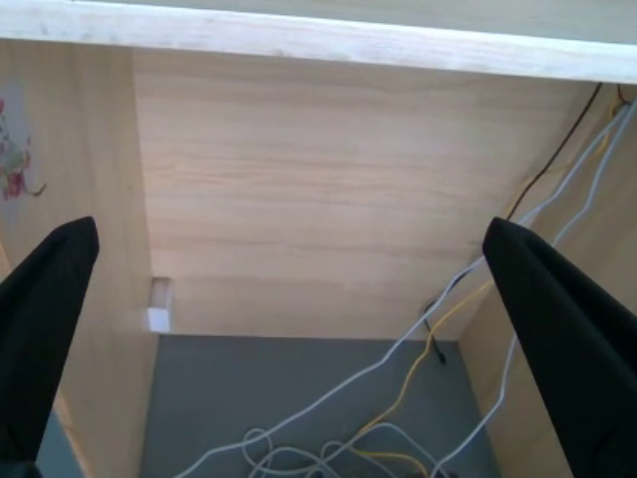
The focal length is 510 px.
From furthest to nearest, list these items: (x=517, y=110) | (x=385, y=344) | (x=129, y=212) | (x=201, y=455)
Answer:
1. (x=385, y=344)
2. (x=201, y=455)
3. (x=517, y=110)
4. (x=129, y=212)

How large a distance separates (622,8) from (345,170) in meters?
0.627

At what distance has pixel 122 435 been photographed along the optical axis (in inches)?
29.74

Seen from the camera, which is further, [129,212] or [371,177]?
[371,177]

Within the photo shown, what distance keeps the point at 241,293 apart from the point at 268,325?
0.131 meters

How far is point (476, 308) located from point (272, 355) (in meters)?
0.461

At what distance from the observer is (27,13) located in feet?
0.625

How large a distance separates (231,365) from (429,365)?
44.8 centimetres

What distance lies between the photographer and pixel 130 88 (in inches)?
27.41

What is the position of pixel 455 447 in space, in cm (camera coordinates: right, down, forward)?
(27.8, 42.9, 109.3)

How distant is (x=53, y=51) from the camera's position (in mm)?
385

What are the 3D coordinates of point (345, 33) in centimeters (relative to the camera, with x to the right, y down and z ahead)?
(1.0, -8.1, 20.9)

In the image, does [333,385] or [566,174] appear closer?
[566,174]

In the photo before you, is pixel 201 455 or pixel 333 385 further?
pixel 333 385

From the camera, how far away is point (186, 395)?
3.456 ft

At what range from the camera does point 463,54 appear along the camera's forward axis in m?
0.220

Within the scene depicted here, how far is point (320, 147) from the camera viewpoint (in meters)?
0.839

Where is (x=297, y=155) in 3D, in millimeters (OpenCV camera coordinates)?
(-34, -134, 843)

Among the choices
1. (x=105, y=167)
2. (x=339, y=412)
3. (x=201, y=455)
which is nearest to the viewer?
(x=105, y=167)

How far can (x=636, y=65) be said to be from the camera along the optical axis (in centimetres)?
23.4

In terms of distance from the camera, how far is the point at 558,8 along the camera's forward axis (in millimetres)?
250

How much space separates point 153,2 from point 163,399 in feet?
3.201

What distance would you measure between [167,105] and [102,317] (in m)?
0.332
